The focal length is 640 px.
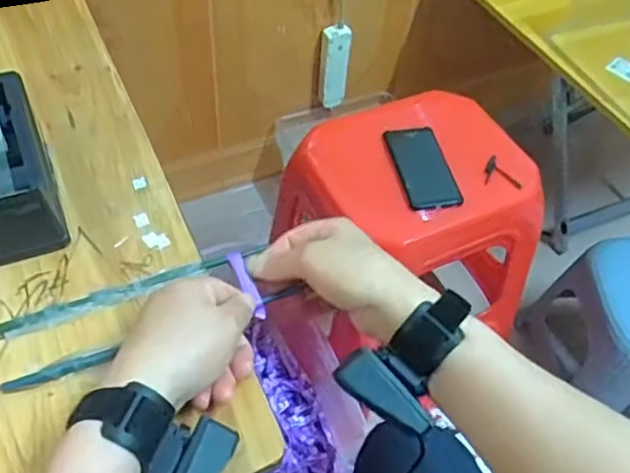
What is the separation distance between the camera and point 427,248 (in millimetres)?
893

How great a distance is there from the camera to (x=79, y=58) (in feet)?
2.18

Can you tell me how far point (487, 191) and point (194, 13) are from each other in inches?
24.87

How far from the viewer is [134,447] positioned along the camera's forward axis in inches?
13.57

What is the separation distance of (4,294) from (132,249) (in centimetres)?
9.8

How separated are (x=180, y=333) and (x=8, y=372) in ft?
0.47

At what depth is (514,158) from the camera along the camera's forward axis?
3.167 feet

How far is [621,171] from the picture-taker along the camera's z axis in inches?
62.61

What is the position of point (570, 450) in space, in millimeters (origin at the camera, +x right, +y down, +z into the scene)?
(146, 122, 366)

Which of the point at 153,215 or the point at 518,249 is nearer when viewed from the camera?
the point at 153,215

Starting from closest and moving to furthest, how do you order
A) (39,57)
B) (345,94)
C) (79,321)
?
1. (79,321)
2. (39,57)
3. (345,94)

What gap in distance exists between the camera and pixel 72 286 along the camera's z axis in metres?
0.49

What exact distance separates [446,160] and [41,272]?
61.9cm

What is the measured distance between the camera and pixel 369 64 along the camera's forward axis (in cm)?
145.2

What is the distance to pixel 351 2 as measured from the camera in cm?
129.4

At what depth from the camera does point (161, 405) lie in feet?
1.18

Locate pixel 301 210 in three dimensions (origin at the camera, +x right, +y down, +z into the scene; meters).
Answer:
(-0.021, -0.041, 1.002)

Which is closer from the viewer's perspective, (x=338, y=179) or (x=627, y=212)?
(x=338, y=179)

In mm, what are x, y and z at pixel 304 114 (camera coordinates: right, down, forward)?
(-25, -278, 1464)

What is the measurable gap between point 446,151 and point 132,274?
58.4cm

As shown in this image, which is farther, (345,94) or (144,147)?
(345,94)

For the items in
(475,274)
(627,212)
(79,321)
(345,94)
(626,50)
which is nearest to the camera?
(79,321)

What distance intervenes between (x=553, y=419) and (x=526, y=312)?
98.3 cm
